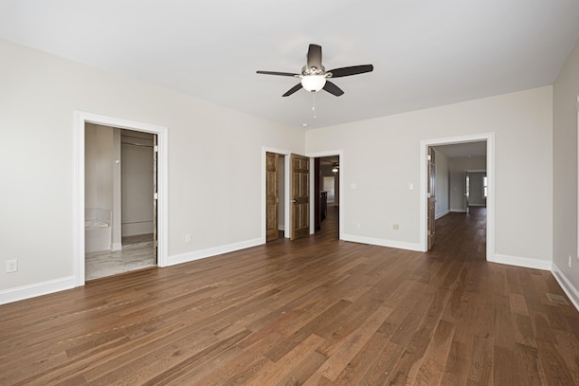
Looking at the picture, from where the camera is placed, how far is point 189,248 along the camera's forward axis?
4.36m

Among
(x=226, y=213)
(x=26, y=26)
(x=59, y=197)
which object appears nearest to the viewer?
(x=26, y=26)

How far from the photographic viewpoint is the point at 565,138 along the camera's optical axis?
3.32 metres

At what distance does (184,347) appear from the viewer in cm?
201

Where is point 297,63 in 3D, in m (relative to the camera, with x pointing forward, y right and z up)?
(3.14, 0.09, 1.57)

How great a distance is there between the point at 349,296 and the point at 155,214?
313cm

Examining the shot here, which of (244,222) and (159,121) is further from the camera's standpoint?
(244,222)

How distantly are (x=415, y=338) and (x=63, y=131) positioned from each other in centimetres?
434

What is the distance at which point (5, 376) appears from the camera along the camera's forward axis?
1.68 meters

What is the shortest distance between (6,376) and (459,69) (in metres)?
5.19

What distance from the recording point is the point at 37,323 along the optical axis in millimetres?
2345

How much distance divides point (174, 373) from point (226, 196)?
3485 millimetres

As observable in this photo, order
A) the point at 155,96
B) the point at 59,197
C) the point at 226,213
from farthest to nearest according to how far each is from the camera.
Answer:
the point at 226,213 → the point at 155,96 → the point at 59,197

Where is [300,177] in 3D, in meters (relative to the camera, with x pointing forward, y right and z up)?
(6.61, 0.28, 0.38)

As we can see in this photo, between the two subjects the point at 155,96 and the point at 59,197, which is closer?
the point at 59,197

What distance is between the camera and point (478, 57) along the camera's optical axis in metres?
3.05

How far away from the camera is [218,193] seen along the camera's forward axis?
4.84 meters

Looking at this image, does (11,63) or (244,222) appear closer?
(11,63)

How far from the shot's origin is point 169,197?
13.4 feet

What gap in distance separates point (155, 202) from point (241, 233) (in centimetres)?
177

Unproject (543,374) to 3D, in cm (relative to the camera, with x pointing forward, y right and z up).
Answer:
(176, 169, -120)

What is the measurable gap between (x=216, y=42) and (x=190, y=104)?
1.85m

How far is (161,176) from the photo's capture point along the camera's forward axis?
403cm
